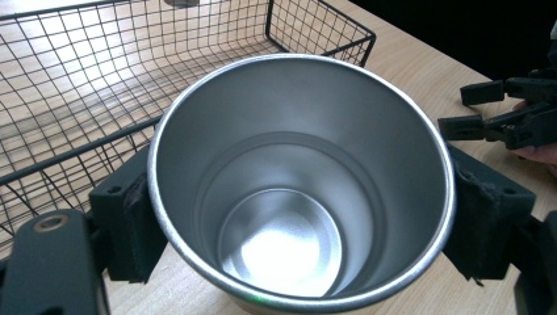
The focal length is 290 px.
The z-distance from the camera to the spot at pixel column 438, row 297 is 0.20 meters.
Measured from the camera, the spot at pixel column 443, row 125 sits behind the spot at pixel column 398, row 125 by 0.20 meters.
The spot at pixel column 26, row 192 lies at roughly 0.20 meters from the camera.
